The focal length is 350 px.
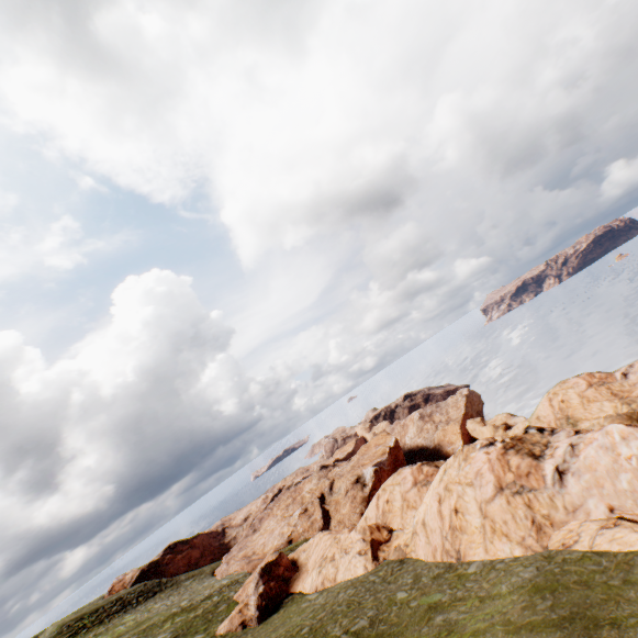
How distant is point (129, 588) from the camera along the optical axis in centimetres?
6597

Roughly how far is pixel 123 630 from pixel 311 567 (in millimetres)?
27607

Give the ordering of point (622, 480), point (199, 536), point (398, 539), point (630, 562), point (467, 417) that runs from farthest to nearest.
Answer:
point (199, 536), point (467, 417), point (398, 539), point (622, 480), point (630, 562)

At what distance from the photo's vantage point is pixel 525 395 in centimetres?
7885

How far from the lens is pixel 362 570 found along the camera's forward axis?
29.5m

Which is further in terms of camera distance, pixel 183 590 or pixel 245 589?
pixel 183 590

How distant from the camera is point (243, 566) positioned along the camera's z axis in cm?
5129

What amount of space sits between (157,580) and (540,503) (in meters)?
65.3

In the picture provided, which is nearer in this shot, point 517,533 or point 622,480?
point 622,480

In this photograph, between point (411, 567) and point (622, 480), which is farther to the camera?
point (411, 567)

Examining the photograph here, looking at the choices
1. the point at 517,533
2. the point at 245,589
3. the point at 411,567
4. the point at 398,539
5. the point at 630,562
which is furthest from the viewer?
the point at 245,589

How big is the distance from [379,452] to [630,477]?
161 ft

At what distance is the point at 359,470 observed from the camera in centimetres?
5920

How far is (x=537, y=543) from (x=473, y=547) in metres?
4.18

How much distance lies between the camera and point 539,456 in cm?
2350

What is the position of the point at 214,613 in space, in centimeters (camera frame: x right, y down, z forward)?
(-1036, 2952, 3665)

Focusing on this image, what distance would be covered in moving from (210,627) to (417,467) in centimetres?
2492

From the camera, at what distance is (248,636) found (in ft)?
92.1

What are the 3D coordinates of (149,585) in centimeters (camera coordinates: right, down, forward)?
(-2749, 4360, 5987)

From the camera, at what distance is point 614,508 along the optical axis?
19.1 m

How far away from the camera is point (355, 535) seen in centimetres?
3342

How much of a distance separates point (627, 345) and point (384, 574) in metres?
72.9

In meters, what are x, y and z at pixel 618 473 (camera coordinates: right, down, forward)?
(17.13, 8.81, 19.83)
